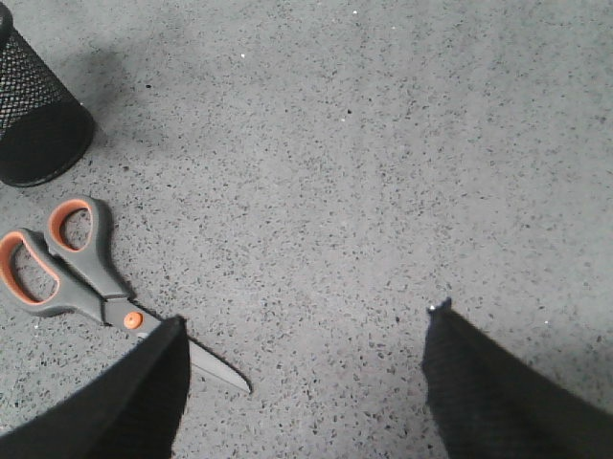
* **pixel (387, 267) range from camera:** 0.27 meters
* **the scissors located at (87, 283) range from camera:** 0.29 meters
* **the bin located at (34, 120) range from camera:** 0.33 meters
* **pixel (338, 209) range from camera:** 0.29 meters
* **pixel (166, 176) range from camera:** 0.33 meters
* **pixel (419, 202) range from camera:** 0.28 meters
